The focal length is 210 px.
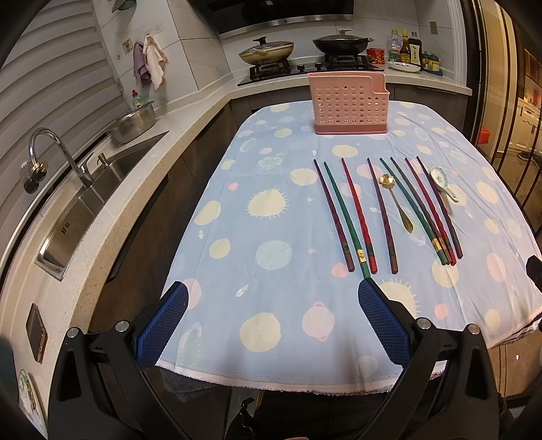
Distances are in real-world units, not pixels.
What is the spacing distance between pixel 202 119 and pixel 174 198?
1.020ft

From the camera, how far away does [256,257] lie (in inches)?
10.72

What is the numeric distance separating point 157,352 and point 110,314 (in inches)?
13.35

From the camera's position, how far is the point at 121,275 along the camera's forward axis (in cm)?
31.7

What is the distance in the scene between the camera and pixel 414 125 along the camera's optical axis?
1.419ft

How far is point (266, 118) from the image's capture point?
597 millimetres

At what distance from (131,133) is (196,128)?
1.405ft

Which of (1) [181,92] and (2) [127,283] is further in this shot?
(1) [181,92]

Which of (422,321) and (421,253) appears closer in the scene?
(422,321)

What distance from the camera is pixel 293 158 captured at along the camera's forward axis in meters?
0.407

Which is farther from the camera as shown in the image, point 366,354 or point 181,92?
point 181,92

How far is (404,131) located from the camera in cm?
41.6

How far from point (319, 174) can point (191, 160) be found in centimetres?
42.2

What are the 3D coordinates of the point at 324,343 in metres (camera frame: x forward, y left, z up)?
(0.182, -0.054, -0.126)

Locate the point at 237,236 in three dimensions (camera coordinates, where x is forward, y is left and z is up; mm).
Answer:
(304, 50, -24)

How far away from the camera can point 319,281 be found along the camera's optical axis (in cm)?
23.1

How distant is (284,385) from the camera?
6.32 inches

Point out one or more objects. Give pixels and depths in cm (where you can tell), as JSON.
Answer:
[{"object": "sink", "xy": [85, 203]}, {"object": "pink perforated utensil holder", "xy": [348, 103], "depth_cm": 38.7}, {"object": "white ceramic spoon", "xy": [443, 183], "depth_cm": 27.7}, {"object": "gold flower-headed spoon", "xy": [396, 201], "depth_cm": 28.1}, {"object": "blue patterned tablecloth", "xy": [271, 220], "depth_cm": 31.0}]
